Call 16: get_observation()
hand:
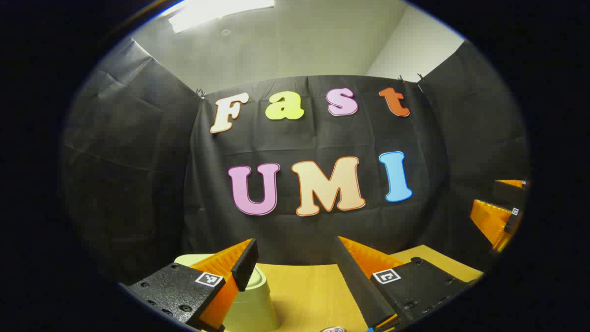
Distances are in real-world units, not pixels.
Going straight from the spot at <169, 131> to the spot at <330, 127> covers 1007 mm.
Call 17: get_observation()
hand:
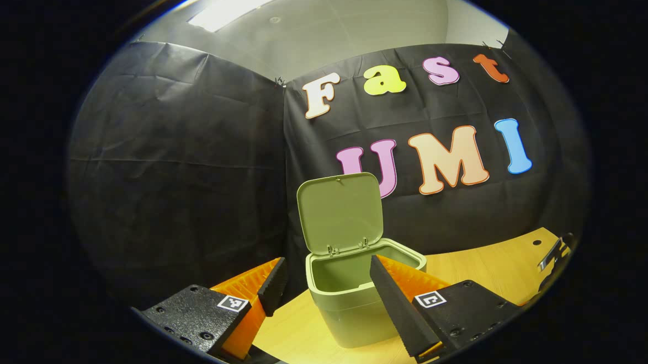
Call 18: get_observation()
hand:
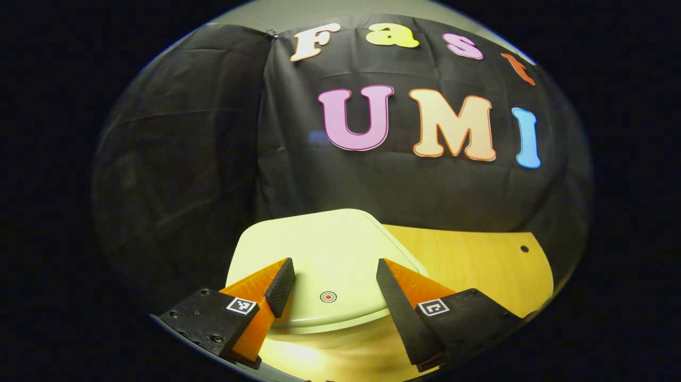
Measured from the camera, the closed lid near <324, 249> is 187 mm away.
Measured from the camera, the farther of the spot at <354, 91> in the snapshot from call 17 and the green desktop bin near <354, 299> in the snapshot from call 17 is the spot at <354, 91> in the snapshot from call 17.
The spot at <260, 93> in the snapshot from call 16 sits 1013 mm from the camera.
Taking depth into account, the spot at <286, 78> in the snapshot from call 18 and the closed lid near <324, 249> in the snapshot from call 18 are 810 mm apart.
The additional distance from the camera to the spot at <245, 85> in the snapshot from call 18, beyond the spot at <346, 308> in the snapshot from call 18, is 424 mm.
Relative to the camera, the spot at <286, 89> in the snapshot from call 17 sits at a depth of 1193 mm.
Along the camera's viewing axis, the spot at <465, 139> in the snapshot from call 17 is 598 mm out.
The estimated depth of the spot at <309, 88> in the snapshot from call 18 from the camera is 573 mm.
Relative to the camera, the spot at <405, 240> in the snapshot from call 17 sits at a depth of 756 mm.
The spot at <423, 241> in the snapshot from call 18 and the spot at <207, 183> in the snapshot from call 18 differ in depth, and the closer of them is the spot at <207, 183> in the snapshot from call 18.
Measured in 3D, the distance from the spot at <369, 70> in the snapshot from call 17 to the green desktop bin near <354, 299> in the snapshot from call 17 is 1203 mm.
